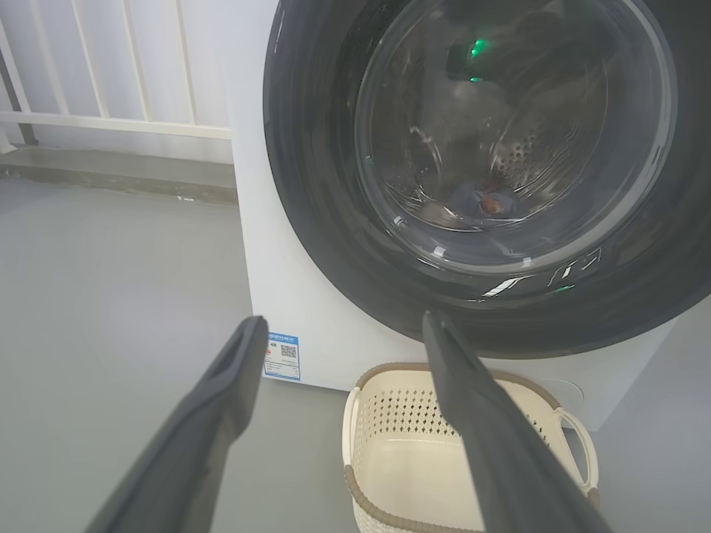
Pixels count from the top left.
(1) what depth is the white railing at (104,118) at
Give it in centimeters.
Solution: ~130.5 cm
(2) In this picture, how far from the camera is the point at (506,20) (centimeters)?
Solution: ~35.0 cm
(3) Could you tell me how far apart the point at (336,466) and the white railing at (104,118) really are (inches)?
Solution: ~56.6 in
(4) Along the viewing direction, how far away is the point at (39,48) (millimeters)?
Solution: ~1208 mm
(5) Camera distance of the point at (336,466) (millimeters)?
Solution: ~537 mm
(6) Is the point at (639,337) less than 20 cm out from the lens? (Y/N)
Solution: N
